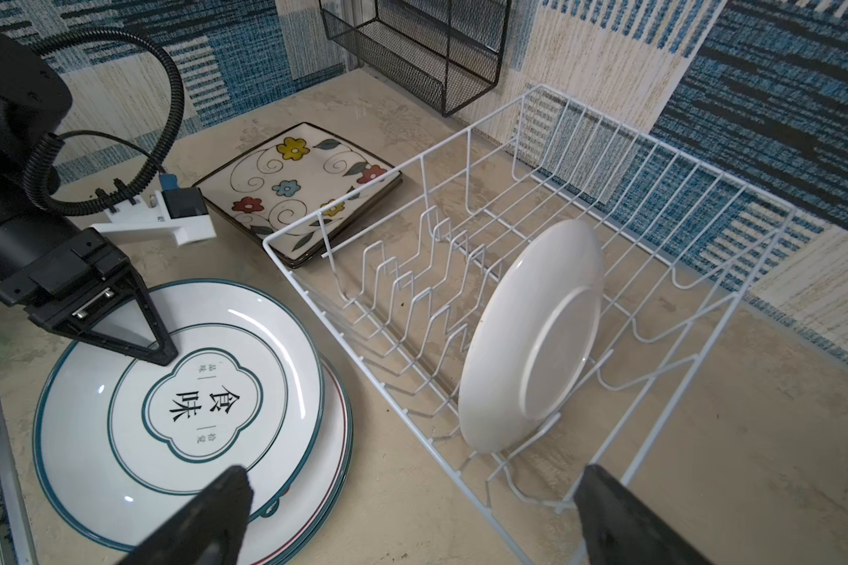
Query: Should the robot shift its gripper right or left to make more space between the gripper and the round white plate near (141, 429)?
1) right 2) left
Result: 1
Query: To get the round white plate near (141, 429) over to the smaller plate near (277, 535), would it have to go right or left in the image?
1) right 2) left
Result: 1
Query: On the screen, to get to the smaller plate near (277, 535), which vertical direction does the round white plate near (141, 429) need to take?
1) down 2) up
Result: 1
